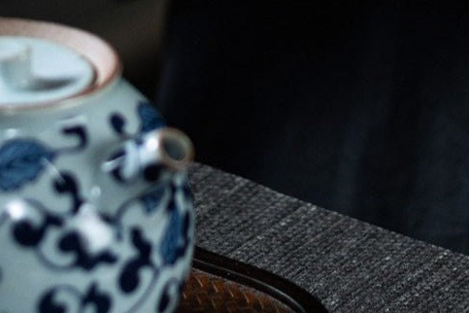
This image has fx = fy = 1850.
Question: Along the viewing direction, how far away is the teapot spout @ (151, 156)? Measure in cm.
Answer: ~50.1 cm

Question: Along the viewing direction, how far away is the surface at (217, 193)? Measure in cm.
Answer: ~69.1 cm

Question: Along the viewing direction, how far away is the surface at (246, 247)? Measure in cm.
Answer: ~64.9 cm

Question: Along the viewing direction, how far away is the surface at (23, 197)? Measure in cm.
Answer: ~49.8 cm

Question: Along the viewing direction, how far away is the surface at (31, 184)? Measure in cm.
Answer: ~49.9 cm

